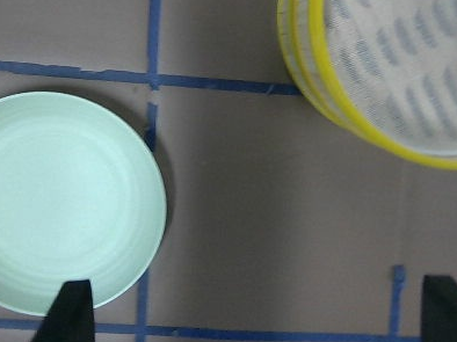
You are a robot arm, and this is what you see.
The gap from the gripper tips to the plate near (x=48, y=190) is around 14.3 in.
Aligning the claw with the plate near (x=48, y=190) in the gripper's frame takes 6.4 in to the left and 2.4 in down.
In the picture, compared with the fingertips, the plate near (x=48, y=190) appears higher.
